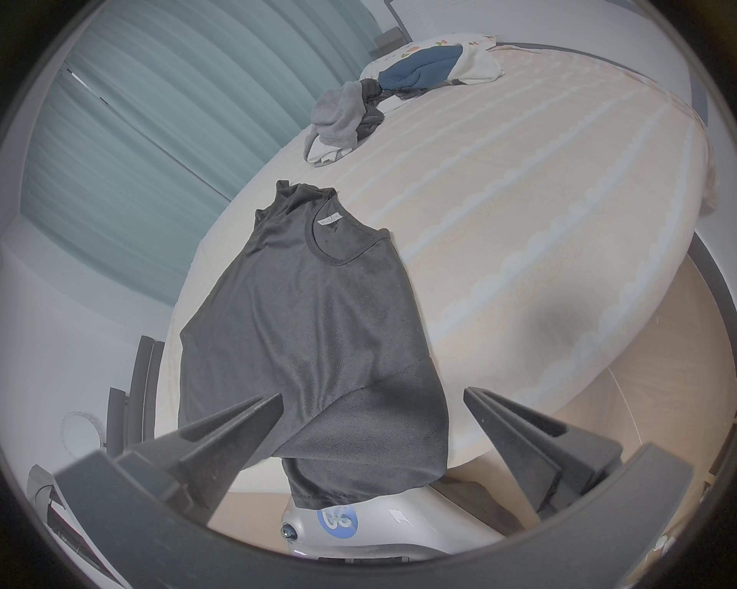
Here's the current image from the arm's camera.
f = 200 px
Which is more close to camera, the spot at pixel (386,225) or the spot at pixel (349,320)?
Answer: spot at pixel (349,320)
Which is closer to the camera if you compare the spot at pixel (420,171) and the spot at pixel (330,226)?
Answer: spot at pixel (420,171)
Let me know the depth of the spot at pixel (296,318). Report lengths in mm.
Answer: 223
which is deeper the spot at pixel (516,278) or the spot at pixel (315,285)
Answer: spot at pixel (315,285)
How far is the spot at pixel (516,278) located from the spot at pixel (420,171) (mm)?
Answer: 182
